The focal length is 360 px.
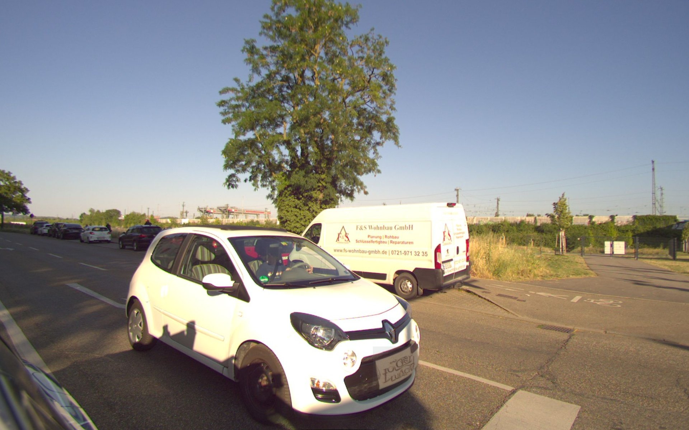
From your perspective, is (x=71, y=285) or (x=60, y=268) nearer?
(x=71, y=285)

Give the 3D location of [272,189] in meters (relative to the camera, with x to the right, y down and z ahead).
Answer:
(-4.44, -1.60, 23.79)

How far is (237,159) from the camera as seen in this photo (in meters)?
21.2

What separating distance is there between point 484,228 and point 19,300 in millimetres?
13729

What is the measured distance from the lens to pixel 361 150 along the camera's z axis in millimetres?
23592

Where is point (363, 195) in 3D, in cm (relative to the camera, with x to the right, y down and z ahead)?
(149, -111, 2203)

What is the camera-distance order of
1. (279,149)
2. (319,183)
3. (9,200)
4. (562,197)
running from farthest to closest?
(9,200), (562,197), (279,149), (319,183)

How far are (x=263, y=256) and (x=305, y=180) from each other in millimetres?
15892

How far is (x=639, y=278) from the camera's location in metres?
13.9

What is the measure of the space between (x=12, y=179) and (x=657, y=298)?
92236mm

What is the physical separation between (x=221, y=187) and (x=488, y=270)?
621 inches

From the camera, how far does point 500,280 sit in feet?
40.0

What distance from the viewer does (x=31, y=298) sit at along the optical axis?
688 centimetres

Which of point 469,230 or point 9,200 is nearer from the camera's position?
point 469,230

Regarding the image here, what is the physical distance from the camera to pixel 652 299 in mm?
9476

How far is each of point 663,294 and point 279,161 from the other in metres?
20.3

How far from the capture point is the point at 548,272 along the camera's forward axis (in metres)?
15.1

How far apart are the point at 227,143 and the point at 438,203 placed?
14.5m

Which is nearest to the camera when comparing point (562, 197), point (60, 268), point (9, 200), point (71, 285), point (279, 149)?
point (71, 285)

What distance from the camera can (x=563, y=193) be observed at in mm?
33076

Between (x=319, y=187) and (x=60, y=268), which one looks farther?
(x=319, y=187)

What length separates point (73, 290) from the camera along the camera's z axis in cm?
801

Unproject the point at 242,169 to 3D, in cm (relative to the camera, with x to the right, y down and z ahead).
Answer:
(-598, -270, 2222)
